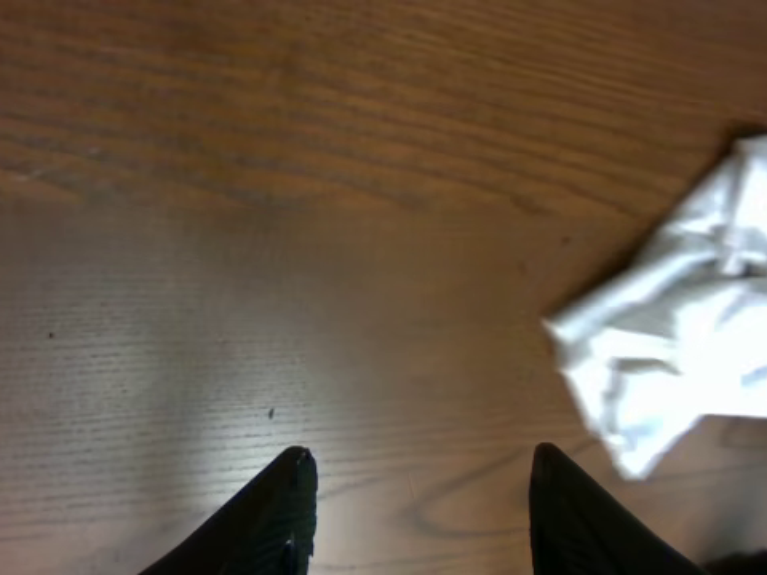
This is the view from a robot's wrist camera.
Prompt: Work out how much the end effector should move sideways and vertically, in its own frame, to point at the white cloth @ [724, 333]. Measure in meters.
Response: Shift 0.237 m to the right and 0.130 m down.

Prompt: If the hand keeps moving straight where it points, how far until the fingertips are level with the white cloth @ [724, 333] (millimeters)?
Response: Something like 266 mm.

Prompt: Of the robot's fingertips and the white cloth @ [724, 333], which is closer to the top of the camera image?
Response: The white cloth @ [724, 333] is closer to the top edge than the robot's fingertips.

